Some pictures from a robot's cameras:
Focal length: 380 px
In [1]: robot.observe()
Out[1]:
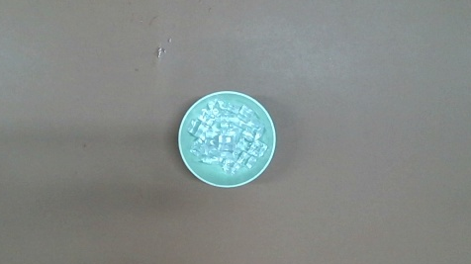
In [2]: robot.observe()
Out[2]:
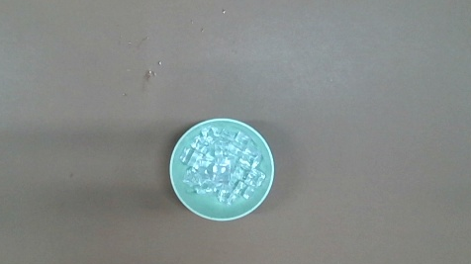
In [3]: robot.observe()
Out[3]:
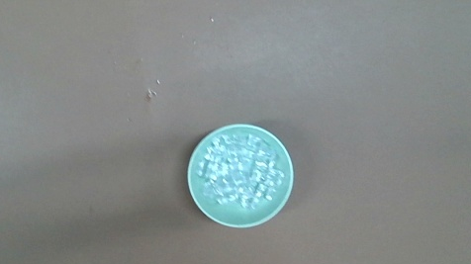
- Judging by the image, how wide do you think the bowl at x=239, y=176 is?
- Measured across, the bowl at x=239, y=176 comes to 5.3 inches.
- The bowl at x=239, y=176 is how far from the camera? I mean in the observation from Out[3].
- From the lens, the bowl at x=239, y=176 is about 20.2 inches away.
